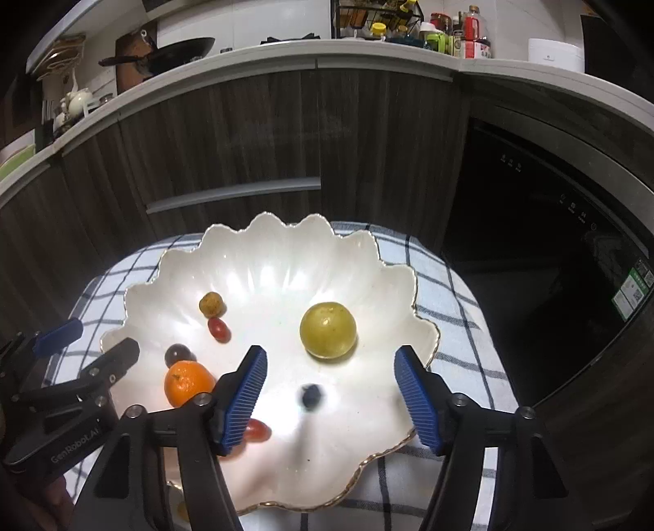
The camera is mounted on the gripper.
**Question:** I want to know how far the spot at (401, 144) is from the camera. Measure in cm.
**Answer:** It's about 60 cm away.

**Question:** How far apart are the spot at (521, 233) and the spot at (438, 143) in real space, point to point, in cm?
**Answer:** The distance is about 36 cm.

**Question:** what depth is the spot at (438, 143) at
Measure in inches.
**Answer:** 23 in, roughly.

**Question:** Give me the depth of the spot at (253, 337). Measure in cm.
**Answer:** It's roughly 24 cm from the lens.

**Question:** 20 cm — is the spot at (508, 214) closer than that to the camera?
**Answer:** No

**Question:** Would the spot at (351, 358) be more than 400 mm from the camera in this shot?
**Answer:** No

